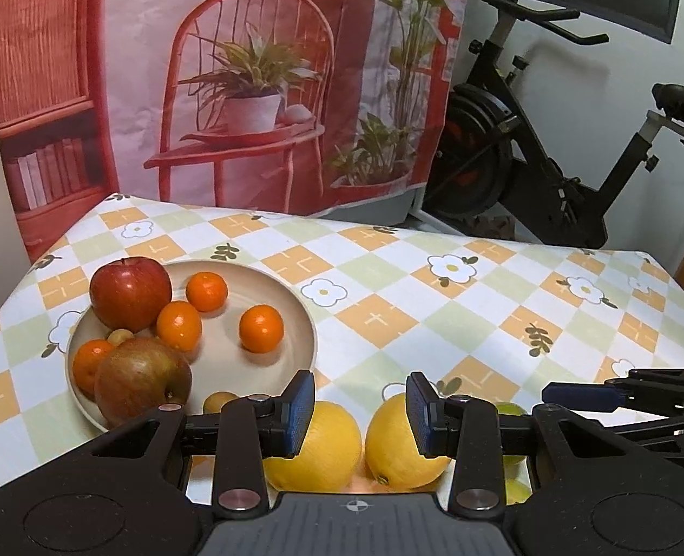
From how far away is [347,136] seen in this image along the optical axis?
104.5cm

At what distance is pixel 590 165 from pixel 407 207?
72.1cm

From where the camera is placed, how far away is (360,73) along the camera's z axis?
954 millimetres

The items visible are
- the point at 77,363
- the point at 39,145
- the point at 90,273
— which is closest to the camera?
the point at 77,363

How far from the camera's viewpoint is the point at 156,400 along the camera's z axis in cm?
21.3

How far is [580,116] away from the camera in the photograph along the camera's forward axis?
1219 mm

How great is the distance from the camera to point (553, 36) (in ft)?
3.845

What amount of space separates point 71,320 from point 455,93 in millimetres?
1352

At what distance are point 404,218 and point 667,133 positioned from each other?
41.03 inches

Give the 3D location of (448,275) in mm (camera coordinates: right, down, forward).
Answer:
(118, -3, 437)

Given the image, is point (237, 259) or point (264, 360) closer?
point (264, 360)

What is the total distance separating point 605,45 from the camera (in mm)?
1037

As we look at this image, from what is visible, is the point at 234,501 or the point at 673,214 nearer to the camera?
the point at 234,501

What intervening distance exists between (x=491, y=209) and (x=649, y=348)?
117.6 centimetres

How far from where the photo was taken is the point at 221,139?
0.801m

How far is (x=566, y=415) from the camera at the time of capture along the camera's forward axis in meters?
0.086

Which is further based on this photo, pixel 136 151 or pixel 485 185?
pixel 485 185

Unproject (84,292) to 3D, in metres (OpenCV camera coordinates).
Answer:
(-0.257, 0.013, 0.344)

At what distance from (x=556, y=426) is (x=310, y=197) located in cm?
103.4

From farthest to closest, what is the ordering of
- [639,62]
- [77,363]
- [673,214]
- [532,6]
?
[532,6] → [673,214] → [639,62] → [77,363]

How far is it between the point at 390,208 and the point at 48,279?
1147 millimetres

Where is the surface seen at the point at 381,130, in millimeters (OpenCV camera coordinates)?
(113, -429, 1118)

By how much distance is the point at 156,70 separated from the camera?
0.616 metres
